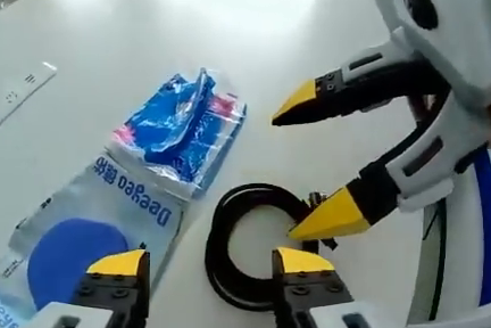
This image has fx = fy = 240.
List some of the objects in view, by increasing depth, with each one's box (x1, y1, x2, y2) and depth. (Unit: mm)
blue round disc: [27, 219, 127, 310], 152 mm
small black object: [205, 183, 318, 312], 170 mm
blue plastic package: [115, 69, 246, 196], 231 mm

